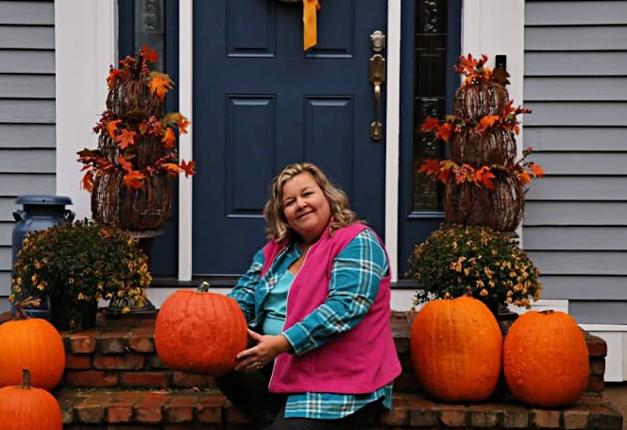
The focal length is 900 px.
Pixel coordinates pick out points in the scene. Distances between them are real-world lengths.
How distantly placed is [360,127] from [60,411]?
2.03 meters

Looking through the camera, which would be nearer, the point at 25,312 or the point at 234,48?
the point at 25,312

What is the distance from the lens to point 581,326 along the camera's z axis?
4345 millimetres

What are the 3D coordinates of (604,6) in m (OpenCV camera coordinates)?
(1.40, -1.00, 4.30)

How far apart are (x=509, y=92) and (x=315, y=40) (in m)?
0.98

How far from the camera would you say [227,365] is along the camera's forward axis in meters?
2.96

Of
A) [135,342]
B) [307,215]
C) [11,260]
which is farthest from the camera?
[11,260]

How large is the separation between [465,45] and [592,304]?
1.41 meters

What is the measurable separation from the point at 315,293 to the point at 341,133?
1.64 metres

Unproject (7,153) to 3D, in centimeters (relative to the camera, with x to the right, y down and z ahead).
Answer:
(-149, -30, 435)

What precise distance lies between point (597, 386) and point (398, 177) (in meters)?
1.44

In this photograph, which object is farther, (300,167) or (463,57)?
(463,57)

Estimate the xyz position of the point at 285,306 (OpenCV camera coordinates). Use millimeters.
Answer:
(-98, 322, 3147)

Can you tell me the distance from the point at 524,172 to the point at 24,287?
7.41ft

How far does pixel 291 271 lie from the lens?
316cm

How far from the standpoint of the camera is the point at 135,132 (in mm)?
4053

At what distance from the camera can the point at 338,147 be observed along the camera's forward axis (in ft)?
14.8

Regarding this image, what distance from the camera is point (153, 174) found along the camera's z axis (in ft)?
13.5

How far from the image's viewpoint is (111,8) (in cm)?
433

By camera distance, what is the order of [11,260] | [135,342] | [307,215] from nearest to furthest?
[307,215] < [135,342] < [11,260]

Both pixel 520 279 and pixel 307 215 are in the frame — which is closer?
pixel 307 215

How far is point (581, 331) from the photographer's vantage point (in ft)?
11.3

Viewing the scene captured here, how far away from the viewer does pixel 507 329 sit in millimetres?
3822
